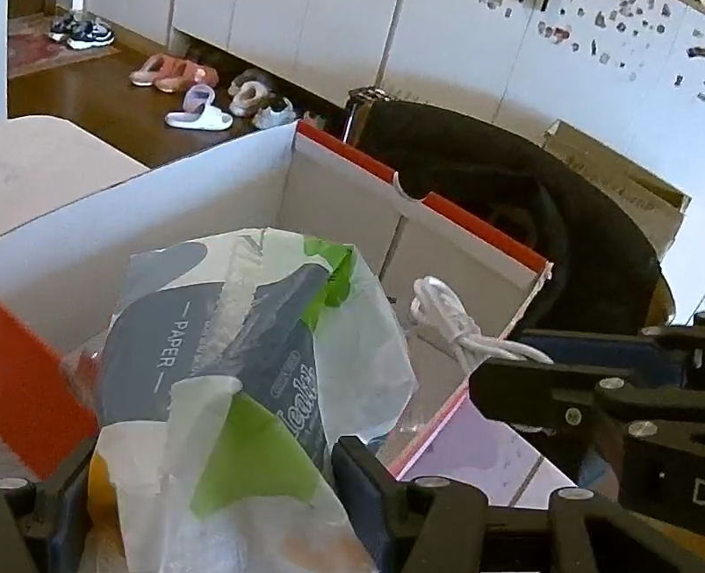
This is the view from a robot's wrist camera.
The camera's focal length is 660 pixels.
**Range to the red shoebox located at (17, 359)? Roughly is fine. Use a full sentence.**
The estimated depth of the red shoebox located at (17, 359) from the camera is 26 cm.

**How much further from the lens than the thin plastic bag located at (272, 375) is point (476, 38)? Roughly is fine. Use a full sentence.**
How much farther point (476, 38) is than the thin plastic bag located at (272, 375) from the camera: 173 cm.

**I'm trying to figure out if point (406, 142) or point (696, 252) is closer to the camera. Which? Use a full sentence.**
Depth-wise, of point (406, 142) and point (696, 252), the nearer is point (406, 142).

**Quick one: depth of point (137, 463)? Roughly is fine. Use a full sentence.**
The camera is separated from point (137, 463) by 10 cm.

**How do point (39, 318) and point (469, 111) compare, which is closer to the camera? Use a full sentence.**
Measured from the camera, the closer of point (39, 318) and point (469, 111) is point (39, 318).

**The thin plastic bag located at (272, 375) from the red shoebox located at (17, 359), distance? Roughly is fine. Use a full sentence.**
The thin plastic bag located at (272, 375) and the red shoebox located at (17, 359) are 20 cm apart.

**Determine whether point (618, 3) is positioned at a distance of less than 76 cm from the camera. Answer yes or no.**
no

